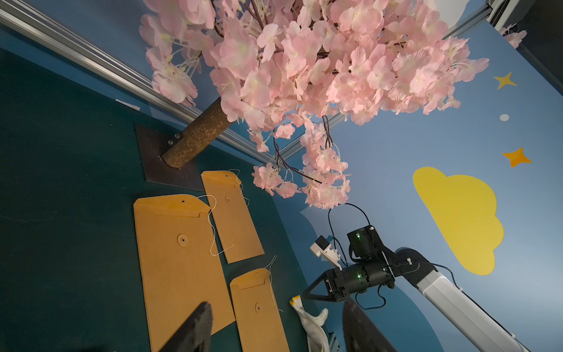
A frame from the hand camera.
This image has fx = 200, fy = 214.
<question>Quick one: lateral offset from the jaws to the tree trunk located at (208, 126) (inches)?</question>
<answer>Estimate: 5.4 inches to the left.</answer>
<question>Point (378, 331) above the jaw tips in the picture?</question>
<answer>No.</answer>
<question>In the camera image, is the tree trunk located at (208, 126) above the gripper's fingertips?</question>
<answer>Yes.</answer>
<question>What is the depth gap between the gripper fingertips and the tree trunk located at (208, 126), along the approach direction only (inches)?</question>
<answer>It's 13.3 inches.</answer>
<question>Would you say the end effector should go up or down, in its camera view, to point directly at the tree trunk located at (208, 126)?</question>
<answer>It has to go up to point at the tree trunk located at (208, 126).</answer>
